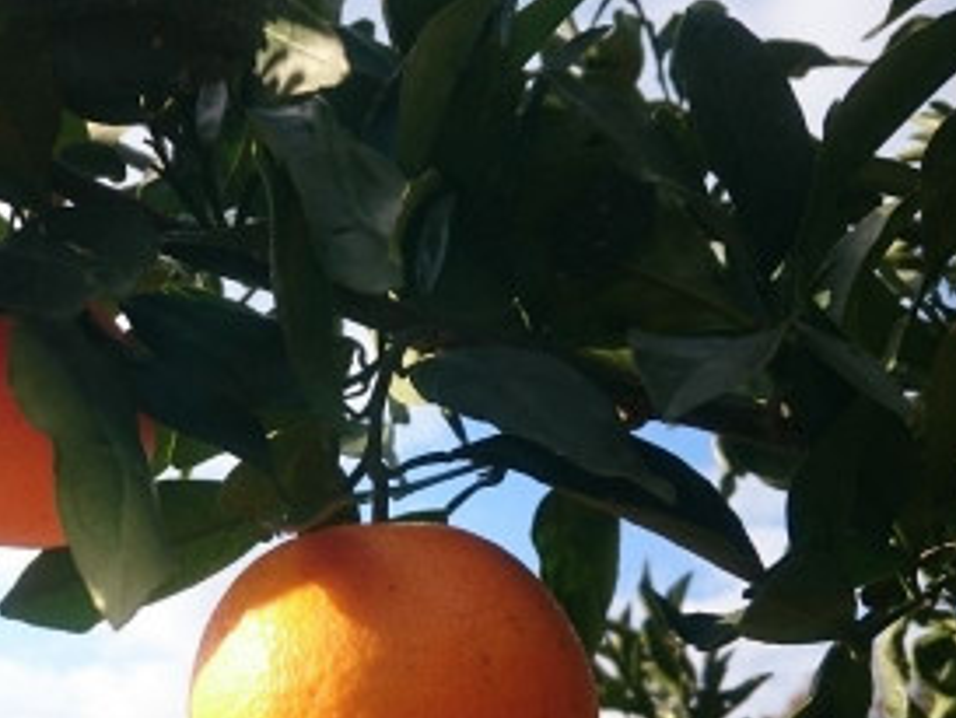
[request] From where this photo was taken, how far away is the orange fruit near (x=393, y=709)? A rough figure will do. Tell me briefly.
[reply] It's 49 cm away.
